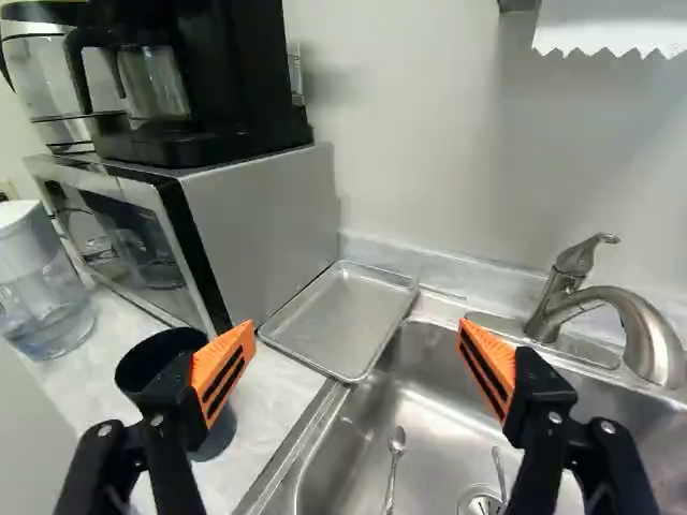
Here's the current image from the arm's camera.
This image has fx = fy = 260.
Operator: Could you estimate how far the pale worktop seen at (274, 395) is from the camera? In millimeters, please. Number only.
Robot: 413
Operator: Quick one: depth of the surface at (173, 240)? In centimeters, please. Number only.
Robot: 32.2
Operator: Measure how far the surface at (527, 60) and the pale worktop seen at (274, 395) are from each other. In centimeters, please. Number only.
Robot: 67.5
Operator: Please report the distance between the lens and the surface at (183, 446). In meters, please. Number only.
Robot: 0.095
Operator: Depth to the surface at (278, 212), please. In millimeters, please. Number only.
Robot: 463
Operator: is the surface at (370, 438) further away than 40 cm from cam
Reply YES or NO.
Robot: YES
